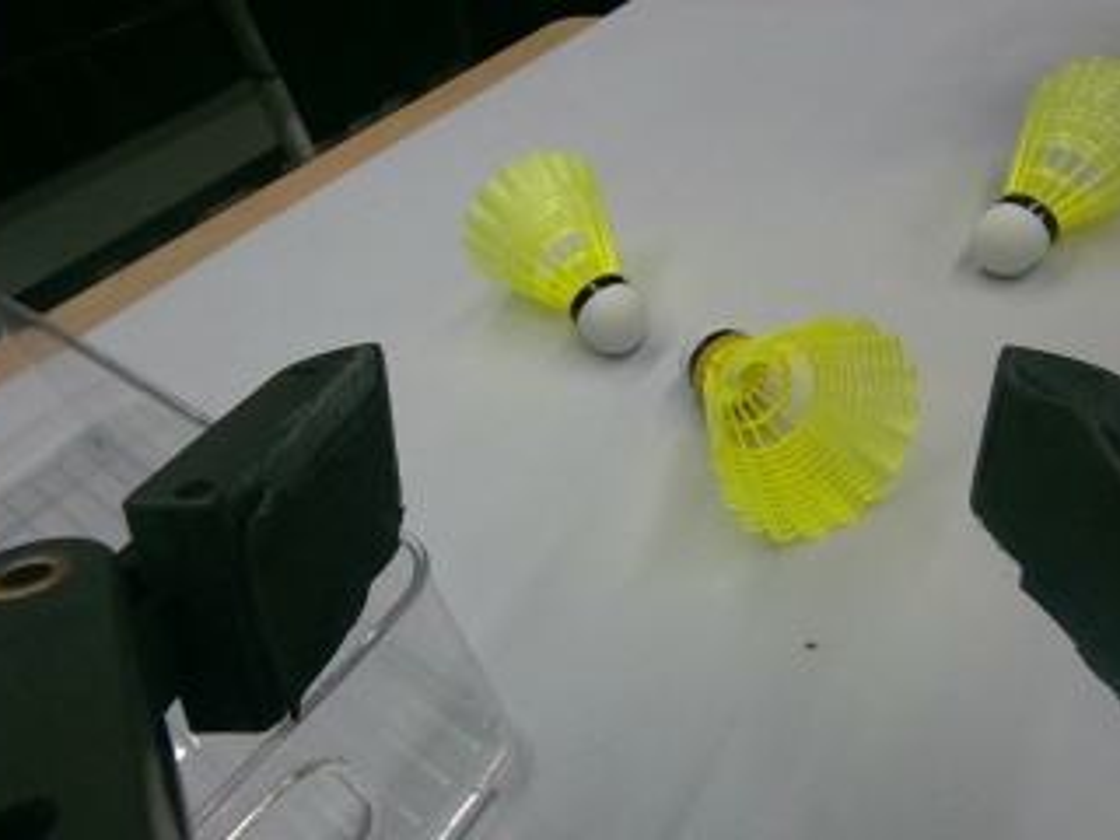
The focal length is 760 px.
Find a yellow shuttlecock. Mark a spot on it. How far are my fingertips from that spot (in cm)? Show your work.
Where the fingertips would meet: pixel (705, 463), depth ≈ 11.2 cm
Yellow shuttlecock: pixel (1107, 134), depth ≈ 27.8 cm
Ahead = object depth − fingertip depth = 27.8 − 11.2 = 16.6 cm
Right of the fingertips ≈ 16.5 cm
Down from the fingertips ≈ -11.2 cm
Distance = √(ahead² + right² + down²) = √(16.6² + 16.5² + (-11.2)²) = 25.9 cm
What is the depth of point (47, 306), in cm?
141.8
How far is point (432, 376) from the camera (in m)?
0.303
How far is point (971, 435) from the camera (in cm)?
23.4
